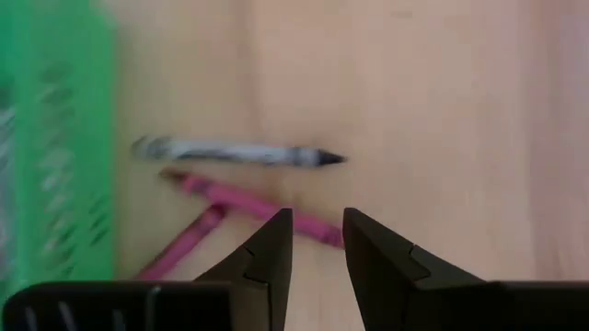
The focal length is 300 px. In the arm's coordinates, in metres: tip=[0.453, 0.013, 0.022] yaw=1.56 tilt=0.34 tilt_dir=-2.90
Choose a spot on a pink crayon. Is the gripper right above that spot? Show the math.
Pink crayon: at (225, 196)
Spot straight below the gripper: (320, 207)
Gap right in the image ~ -0.041 m
Gap up in the image ~ 0.006 m
Image right, in the arm's axes = (cos(yaw), sin(yaw)) = (cos(1.56), sin(1.56)) = (0.011, 1.000)
Image up, in the arm's axes = (-sin(yaw), cos(yaw)) = (-1.000, 0.011)
Move = gap right * image right + gap up * image up = -0.041 * (0.011, 1.000) + 0.006 * (-1.000, 0.011) = (-0.006, -0.041) m
Goal = tip + move = (0.453, 0.013) + (-0.006, -0.041) = (0.447, -0.028) m
Distance to move = sqrt((-0.006)**2 + (-0.041)**2) = 0.041 m
Lined up (within 0.02 m)? 0.041 >= 0.02, so no
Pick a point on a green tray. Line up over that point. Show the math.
Green tray: at (56, 31)
Spot straight below the gripper: (320, 207)
Gap right in the image ~ -0.088 m
Gap up in the image ~ 0.064 m
Image right, in the arm's axes = (cos(yaw), sin(yaw)) = (cos(1.56), sin(1.56)) = (0.011, 1.000)
Image up, in the arm's axes = (-sin(yaw), cos(yaw)) = (-1.000, 0.011)
Move = gap right * image right + gap up * image up = -0.088 * (0.011, 1.000) + 0.064 * (-1.000, 0.011) = (-0.065, -0.087) m
Goal = tip + move = (0.453, 0.013) + (-0.065, -0.087) = (0.388, -0.074) m
Distance to move = sqrt((-0.065)**2 + (-0.087)**2) = 0.109 m
Lined up before moving (within 0.02 m)? 0.109 >= 0.02, so no
